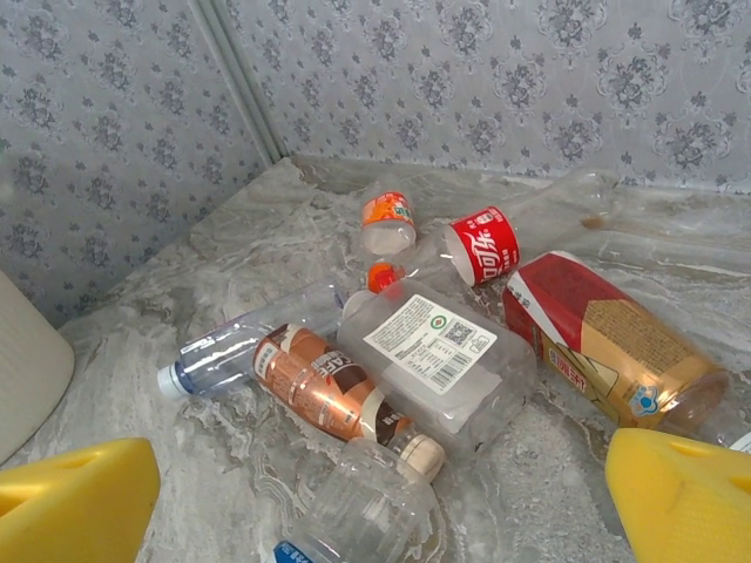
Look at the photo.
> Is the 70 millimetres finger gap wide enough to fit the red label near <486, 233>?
Yes.
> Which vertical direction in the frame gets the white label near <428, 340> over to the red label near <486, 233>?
up
